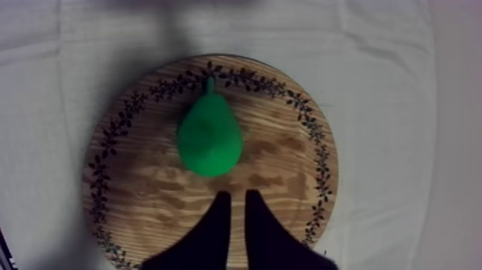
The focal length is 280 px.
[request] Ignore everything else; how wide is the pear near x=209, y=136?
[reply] approximately 5.9 centimetres
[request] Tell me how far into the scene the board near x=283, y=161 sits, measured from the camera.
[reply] approximately 32.5 centimetres
